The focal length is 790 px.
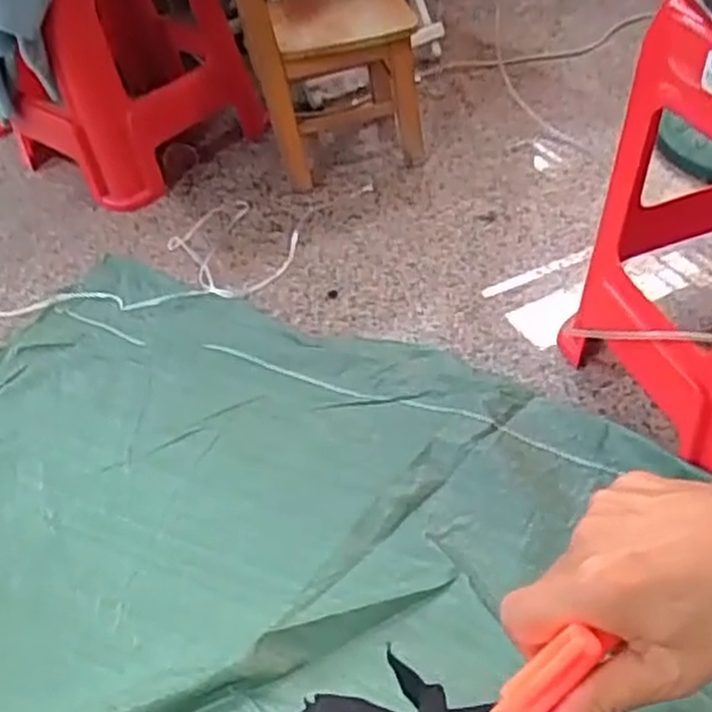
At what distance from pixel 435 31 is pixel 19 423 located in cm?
122.0

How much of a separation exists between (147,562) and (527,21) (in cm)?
153.3

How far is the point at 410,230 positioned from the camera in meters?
1.403

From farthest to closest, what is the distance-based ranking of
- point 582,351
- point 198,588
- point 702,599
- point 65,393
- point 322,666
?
point 65,393 > point 582,351 > point 198,588 > point 322,666 > point 702,599

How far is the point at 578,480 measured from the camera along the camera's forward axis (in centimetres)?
98.3

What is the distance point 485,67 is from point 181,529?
1231mm

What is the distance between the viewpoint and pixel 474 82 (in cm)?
172.4

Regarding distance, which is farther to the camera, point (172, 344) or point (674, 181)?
point (674, 181)

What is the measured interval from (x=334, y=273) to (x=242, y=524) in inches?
19.53

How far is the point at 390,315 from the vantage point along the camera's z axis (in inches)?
49.51

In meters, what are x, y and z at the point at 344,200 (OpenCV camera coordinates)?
(-0.016, -0.280, 1.501)

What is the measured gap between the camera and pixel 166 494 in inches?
42.94

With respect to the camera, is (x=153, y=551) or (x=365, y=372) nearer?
(x=153, y=551)

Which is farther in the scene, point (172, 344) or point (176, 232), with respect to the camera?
point (176, 232)

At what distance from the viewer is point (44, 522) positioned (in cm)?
106.7

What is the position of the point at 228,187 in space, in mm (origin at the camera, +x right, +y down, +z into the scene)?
(-238, -315, 1579)

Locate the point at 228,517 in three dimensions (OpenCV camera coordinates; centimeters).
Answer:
(-16.5, 21.5, 104.4)

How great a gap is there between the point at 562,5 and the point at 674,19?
1.293 metres

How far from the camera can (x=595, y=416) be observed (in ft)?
3.440

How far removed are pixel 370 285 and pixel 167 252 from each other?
0.398 metres

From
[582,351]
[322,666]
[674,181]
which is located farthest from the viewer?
[674,181]

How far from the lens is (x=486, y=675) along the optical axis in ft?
2.673

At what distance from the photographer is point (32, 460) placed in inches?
45.21
